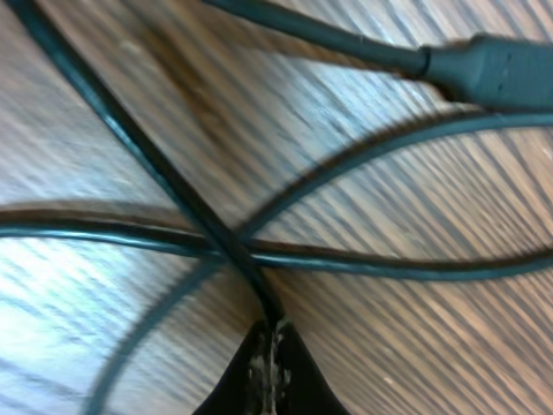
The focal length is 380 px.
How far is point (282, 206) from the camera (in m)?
0.093
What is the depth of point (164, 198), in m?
0.090
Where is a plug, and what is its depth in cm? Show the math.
Position in the image: (497, 73)
Edge pixels: (510, 108), (520, 41)
Span in pixels = √((520 - 510)² + (108 - 41)²) = 68 px
Actual span ≈ 1.5 cm
Depth = focal length · actual span / span in pixels = 380 · 1.5 / 68 = 8.4 cm
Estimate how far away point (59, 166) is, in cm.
8.5
